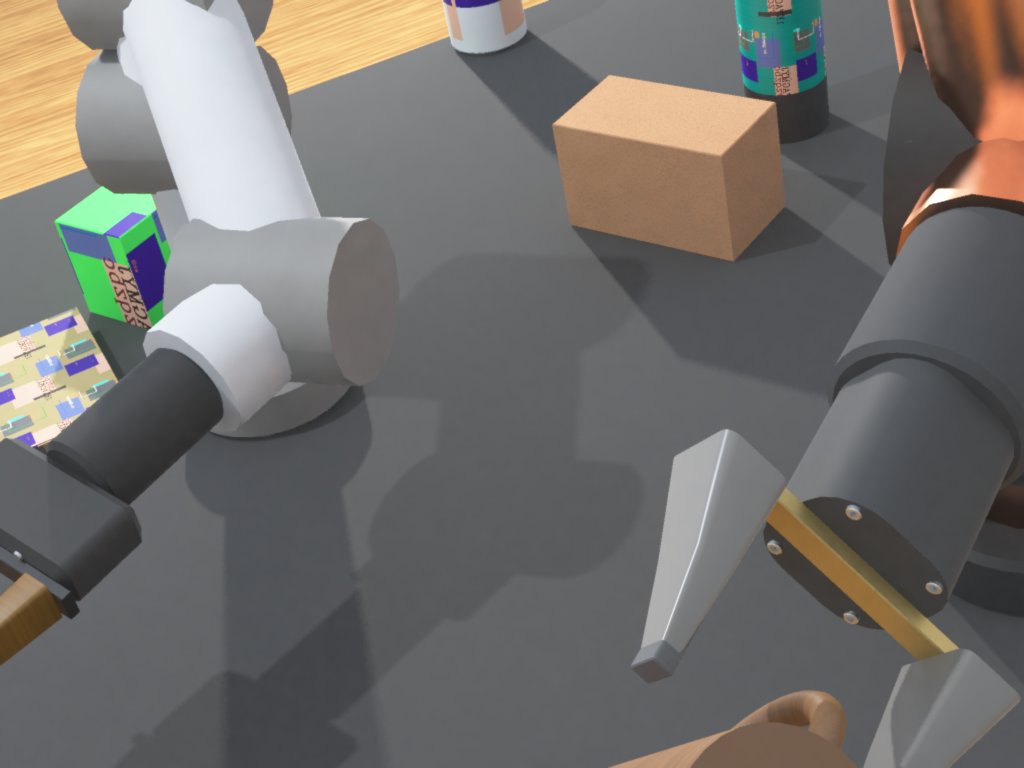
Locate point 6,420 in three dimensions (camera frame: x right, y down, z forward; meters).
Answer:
(-0.325, 0.023, 1.092)

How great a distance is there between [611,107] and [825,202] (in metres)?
0.16

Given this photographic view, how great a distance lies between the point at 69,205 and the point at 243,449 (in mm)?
395

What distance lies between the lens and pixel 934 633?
0.52 m

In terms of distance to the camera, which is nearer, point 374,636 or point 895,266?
point 895,266

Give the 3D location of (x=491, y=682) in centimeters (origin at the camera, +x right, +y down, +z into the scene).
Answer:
(-1.0, 15.3, 87.0)

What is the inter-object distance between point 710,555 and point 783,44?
77.9 cm

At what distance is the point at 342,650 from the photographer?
2.975 feet

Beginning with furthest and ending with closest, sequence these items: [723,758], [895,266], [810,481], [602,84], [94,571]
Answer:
[602,84] → [94,571] → [895,266] → [810,481] → [723,758]

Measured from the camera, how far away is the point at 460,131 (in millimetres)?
1342

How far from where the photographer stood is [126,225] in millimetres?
1154

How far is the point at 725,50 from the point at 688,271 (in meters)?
0.31

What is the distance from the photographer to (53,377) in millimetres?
1122

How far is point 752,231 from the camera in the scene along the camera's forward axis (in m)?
1.14

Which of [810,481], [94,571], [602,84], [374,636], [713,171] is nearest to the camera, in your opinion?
[810,481]

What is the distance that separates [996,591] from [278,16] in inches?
105.40

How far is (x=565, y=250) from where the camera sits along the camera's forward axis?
3.867 feet

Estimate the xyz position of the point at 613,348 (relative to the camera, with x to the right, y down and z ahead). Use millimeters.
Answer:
(64, -23, 1078)

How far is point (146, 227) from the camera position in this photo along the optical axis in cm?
116.1

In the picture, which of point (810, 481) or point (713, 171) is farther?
point (713, 171)

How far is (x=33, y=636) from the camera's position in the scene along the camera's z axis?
76.6cm

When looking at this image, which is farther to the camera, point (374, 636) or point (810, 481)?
point (374, 636)

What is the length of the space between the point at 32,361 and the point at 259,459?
0.20 metres
